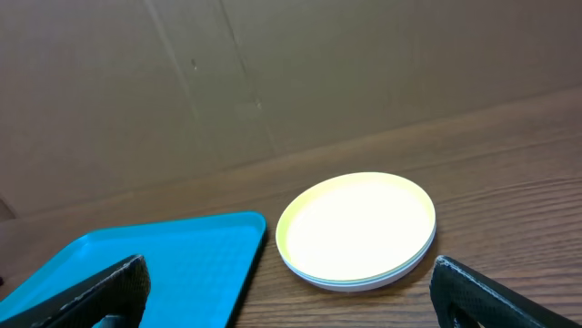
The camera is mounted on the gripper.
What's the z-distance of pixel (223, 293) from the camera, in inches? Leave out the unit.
13.4
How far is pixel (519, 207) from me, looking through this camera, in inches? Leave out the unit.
12.7
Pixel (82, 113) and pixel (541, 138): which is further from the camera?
pixel (82, 113)
